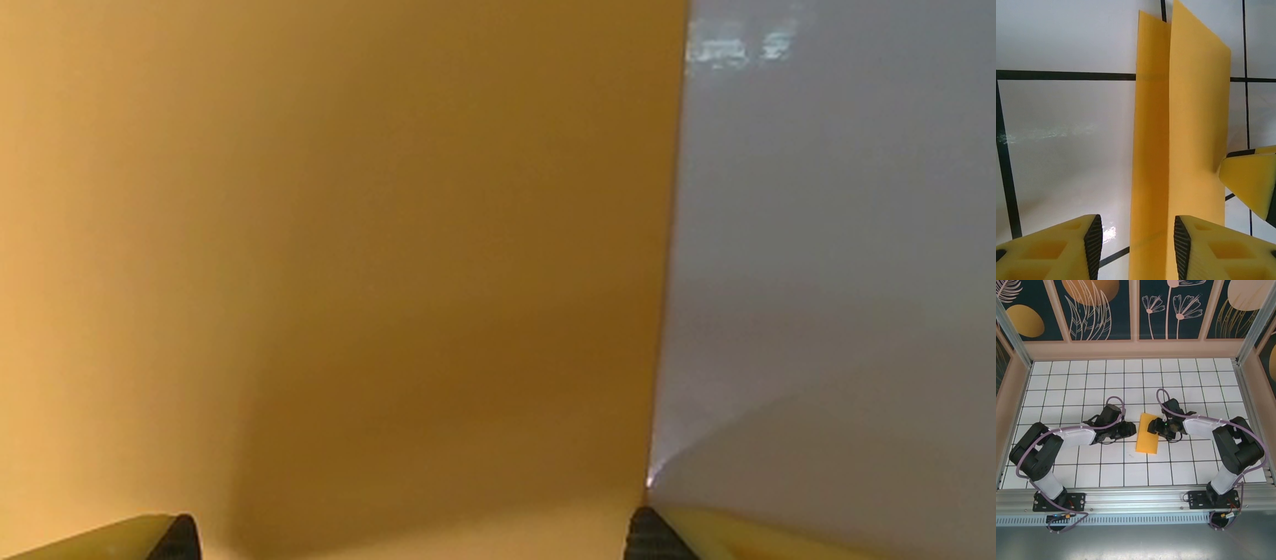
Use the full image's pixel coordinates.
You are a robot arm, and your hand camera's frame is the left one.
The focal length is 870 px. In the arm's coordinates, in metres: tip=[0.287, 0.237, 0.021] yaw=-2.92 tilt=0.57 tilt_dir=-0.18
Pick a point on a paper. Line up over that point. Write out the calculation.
Paper: pixel (267, 93)
Going straight down, the gripper lands at: (459, 509)
Offset right in the image ≈ -0.023 m
Offset up in the image ≈ 0.047 m
Image right, in the arm's axes = (cos(yaw), sin(yaw)) = (cos(-2.92), sin(-2.92)) = (-0.976, -0.220)
Image up, in the arm's axes = (-sin(yaw), cos(yaw)) = (0.220, -0.976)
Move = offset right × image right + offset up × image up = -0.023 × (-0.976, -0.220) + 0.047 × (0.220, -0.976) = (0.033, -0.041) m
Goal = tip + move = (0.287, 0.237) + (0.033, -0.041) = (0.320, 0.196) m
Length of the move = √(0.033² + (-0.041)²) = 0.053 m
Lined up to begin with (within 0.02 m)? 0.053 ≥ 0.02, so no
